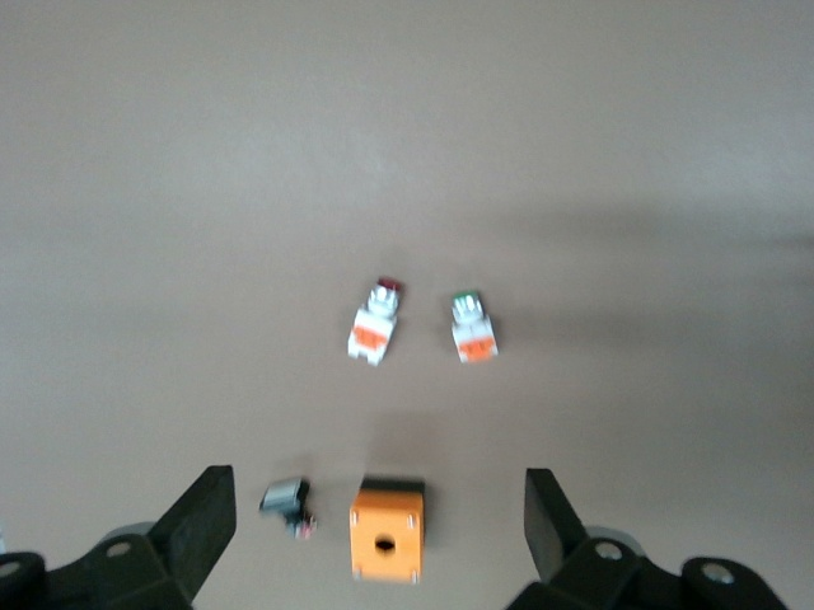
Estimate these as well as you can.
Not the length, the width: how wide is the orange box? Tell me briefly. roughly 7.4 cm
